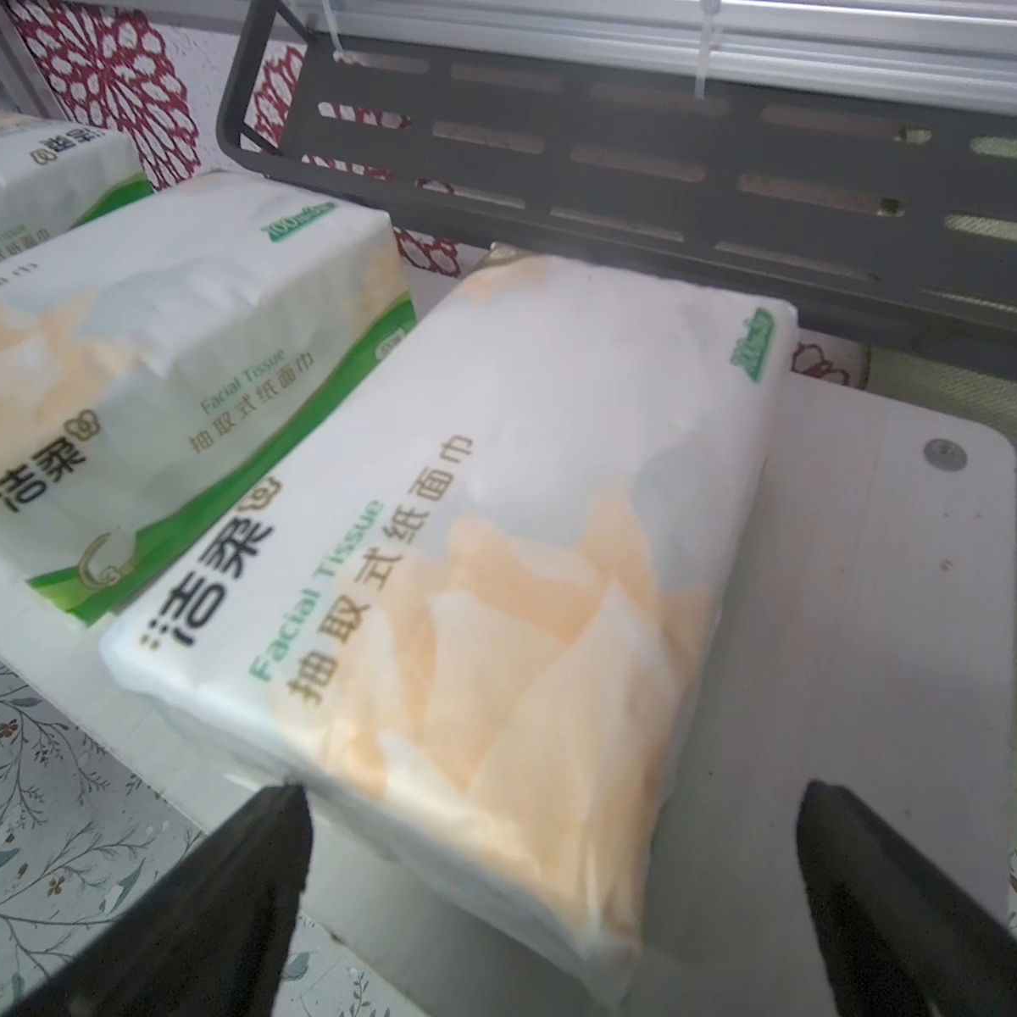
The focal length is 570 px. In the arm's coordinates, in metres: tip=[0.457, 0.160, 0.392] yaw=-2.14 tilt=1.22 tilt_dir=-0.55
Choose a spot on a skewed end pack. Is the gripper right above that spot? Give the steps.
Skewed end pack: pixel (494, 573)
Spot straight below the gripper: (555, 822)
Gap right in the picture: about -0.008 m
Gap up in the picture: about 0.024 m
Picture right, in the arm's axes = (cos(yaw), sin(yaw)) = (cos(-2.14), sin(-2.14)) = (-0.539, -0.842)
Picture up, in the arm's axes = (-sin(yaw), cos(yaw)) = (0.842, -0.539)
Move = gap right * picture right + gap up * picture up = -0.008 * (-0.539, -0.842) + 0.024 * (0.842, -0.539) = (0.025, -0.006) m
Target = tip + move = (0.457, 0.160) + (0.025, -0.006) = (0.482, 0.154) m
Distance to move = sqrt(0.025^2 + (-0.006)^2) = 0.026 m
Lined up (within 0.02 m)? 0.026 >= 0.02, so no
